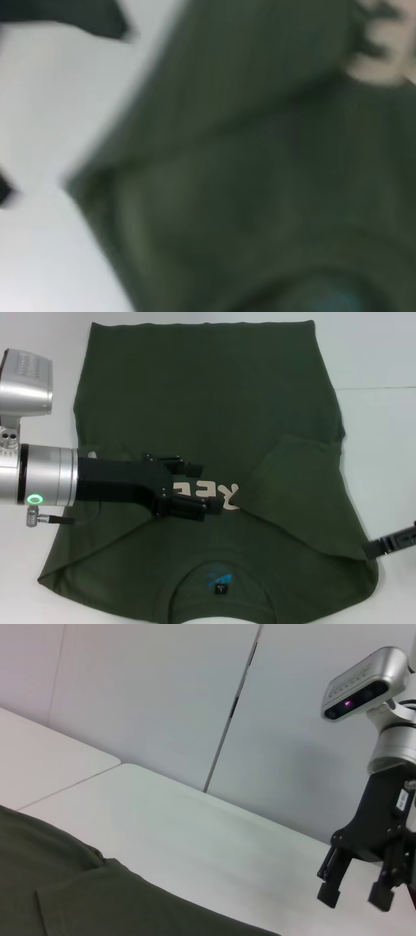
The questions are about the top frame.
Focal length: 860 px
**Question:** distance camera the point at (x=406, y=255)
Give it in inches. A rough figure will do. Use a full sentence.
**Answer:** From where the picture was taken, the point at (x=406, y=255) is about 14 inches away.

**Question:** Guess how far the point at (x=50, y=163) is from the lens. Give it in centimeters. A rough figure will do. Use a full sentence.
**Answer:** In this image, the depth of the point at (x=50, y=163) is roughly 62 centimeters.

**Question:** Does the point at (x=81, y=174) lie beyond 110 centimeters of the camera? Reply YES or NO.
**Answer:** NO

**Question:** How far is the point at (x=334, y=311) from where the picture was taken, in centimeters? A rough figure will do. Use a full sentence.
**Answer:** Relative to the camera, the point at (x=334, y=311) sits at a depth of 37 centimeters.

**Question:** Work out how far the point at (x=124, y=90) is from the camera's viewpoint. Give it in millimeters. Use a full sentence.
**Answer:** From where the picture was taken, the point at (x=124, y=90) is about 579 millimeters away.

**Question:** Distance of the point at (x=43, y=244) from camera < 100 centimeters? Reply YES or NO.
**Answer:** YES

